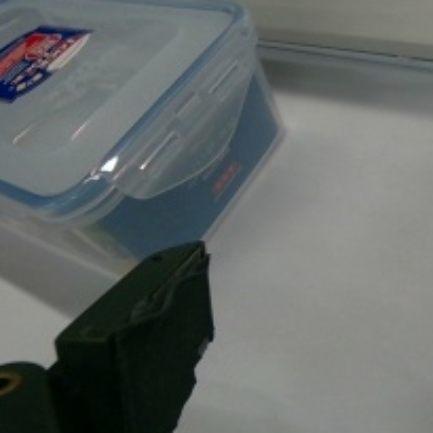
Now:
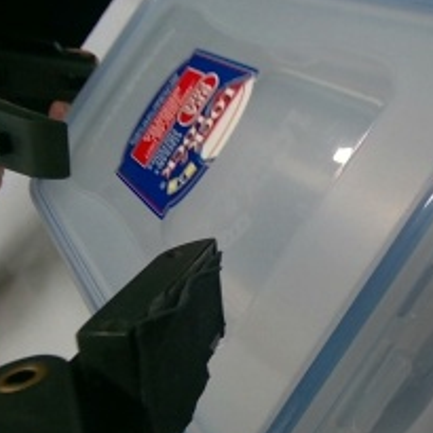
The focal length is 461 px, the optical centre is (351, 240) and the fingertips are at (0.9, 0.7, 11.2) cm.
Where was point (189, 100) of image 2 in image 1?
[35, 47]
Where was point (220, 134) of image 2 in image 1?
[63, 59]
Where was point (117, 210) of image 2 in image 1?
out of view
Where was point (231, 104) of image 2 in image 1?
[71, 46]
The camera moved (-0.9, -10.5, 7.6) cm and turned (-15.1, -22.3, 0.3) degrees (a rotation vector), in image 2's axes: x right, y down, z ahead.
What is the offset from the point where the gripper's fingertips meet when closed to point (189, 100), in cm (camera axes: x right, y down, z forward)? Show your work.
Match in image 1: (35, 47)
Lens distortion: small
Corrected for the turn = (35, 47) rotated by (15.1, 22.3, -0.3) degrees = (226, -65)
Parallax in y = -65 - 100 = -165 px
Pixels from centre = -65 - 240 = -305 px
Depth = (focal length * move down - pixels from centre * move ahead) / parallax = (461 * (-10.5) - (-305) * 7.6) / (-165) = (-4840.5 - (-2318)) / (-165) = -2522.5 / (-165) = 15.3 cm
Right of the camera = (x - centre x) * depth / focal length = (189 - 351) * 15.3 / 461 = -5.4 cm
Down from the camera = (y - centre y) * depth / focal length = (100 - 240) * 15.3 / 461 = -4.6 cm
From the fingertips = (right, down, depth) - fingertips = (-5.4, -4.6, 15.3) - (0.9, 0.7, 11.2) = (-6.3, -5.3, 4.1) cm
Between the fingers? no
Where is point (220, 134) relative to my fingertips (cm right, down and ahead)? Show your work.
Match in image 1: (63, 59)
Lens distortion: small
Corrected for the turn = (63, 59) rotated by (15.1, 22.3, -0.3) degrees = (250, -57)
Parallax in y = -57 - 134 = -191 px
Pixels from centre = -57 - 240 = -297 px
Depth = (focal length * move down - pixels from centre * move ahead) / parallax = (461 * (-10.5) - (-297) * 7.6) / (-191) = (-4840.5 - (-2257.2)) / (-191) = -2583.3 / (-191) = 13.5 cm
Right of the camera = (x - centre x) * depth / focal length = (220 - 351) * 13.5 / 461 = -3.8 cm
Down from the camera = (y - centre y) * depth / focal length = (134 - 240) * 13.5 / 461 = -3.1 cm
From the fingertips = (right, down, depth) - fingertips = (-3.8, -3.1, 13.5) - (0.9, 0.7, 11.2) = (-4.7, -3.8, 2.3) cm
Between the fingers? no
